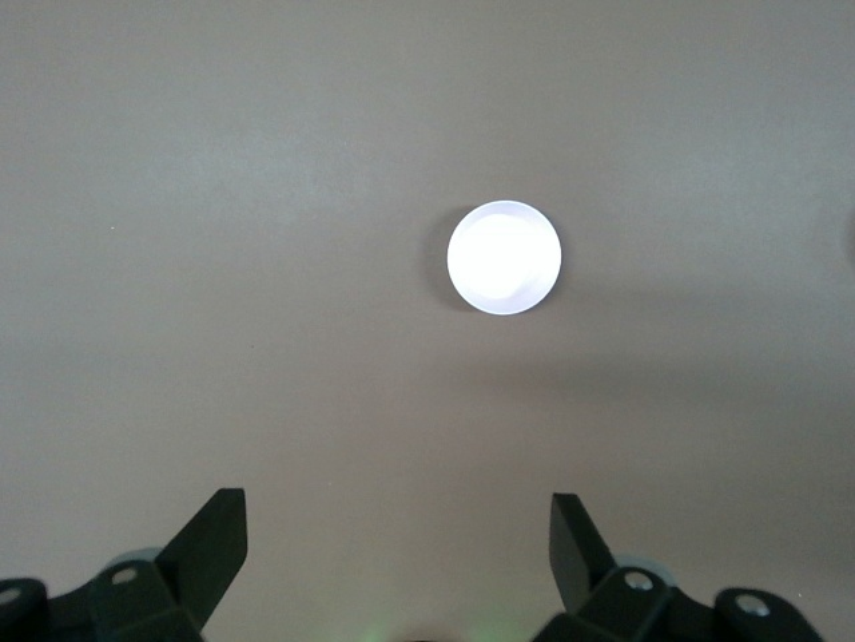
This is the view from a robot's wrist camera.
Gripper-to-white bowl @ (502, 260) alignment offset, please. right 89mm, up 100mm
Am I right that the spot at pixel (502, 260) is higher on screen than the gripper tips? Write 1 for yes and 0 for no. 1
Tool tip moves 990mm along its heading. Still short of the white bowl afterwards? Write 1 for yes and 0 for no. 0
